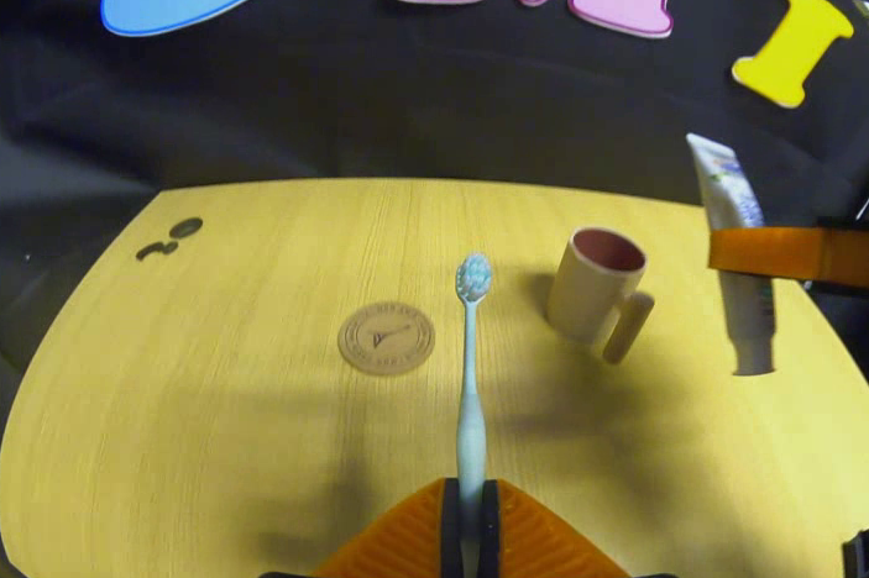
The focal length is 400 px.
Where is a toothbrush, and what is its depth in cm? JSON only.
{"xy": [472, 430], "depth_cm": 12.8}
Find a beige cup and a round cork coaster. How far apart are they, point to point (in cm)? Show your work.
Beige cup: at (593, 282), depth: about 31.5 cm
Round cork coaster: at (385, 334), depth: about 34.9 cm
Gap in the image plane: about 18.6 cm
Depth gap = 34.9 - 31.5 = 3.4 cm
Distance = sqrt(gap in the image plane^2 + depth gap^2) = sqrt(18.6^2 + 3.4^2) = 18.9 cm
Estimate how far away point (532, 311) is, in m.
0.394
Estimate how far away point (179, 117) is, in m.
0.371
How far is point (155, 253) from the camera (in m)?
0.403
